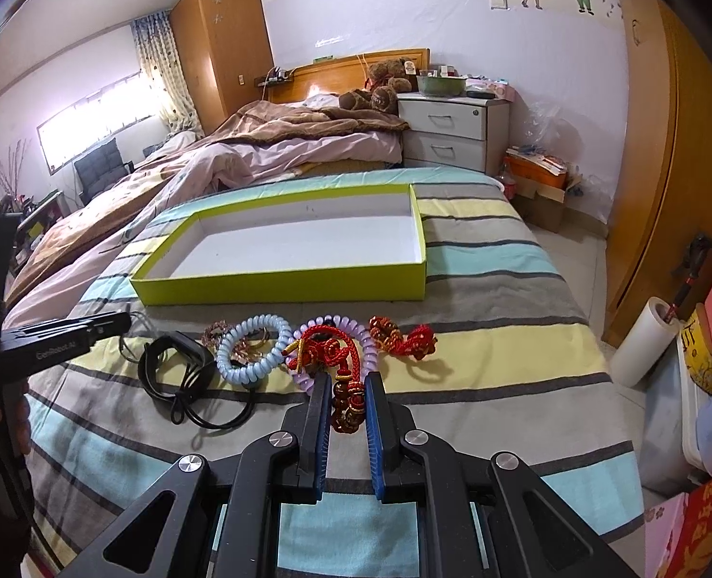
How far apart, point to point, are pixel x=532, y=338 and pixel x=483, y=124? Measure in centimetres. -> roughly 107.2 centimetres
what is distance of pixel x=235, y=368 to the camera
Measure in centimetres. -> Roughly 16.7 centimetres from the viewpoint.
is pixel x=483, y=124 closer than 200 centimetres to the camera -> Yep.
